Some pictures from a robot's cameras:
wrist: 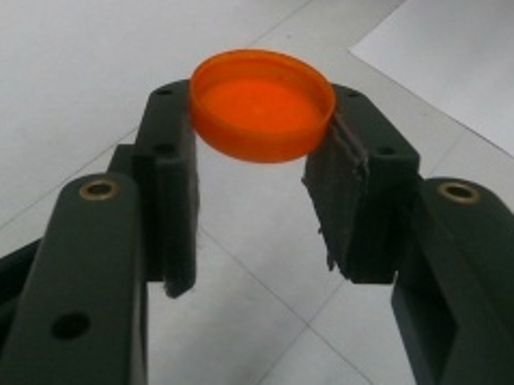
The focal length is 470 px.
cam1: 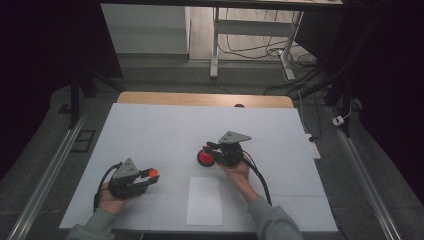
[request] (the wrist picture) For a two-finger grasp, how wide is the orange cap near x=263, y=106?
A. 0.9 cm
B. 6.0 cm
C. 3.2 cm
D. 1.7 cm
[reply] C
